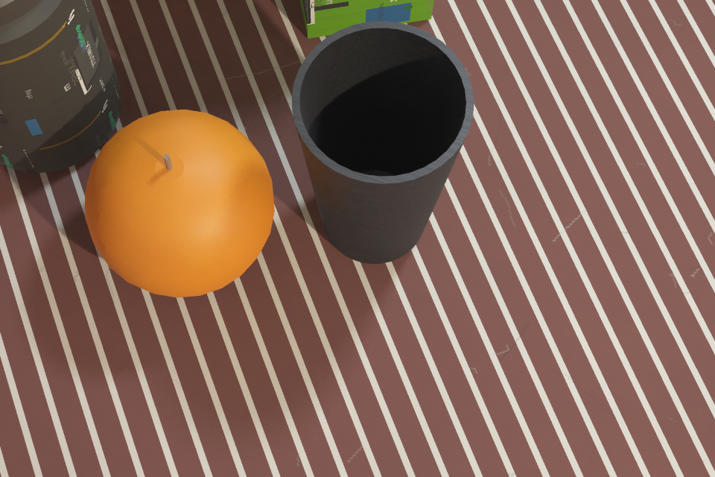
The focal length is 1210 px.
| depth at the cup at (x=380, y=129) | 0.538 metres |
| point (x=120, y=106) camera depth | 0.577 metres |
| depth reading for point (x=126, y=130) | 0.510 metres |
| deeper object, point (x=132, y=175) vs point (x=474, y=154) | point (x=474, y=154) |
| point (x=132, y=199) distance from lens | 0.490 metres |
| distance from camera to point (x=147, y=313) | 0.548 metres |
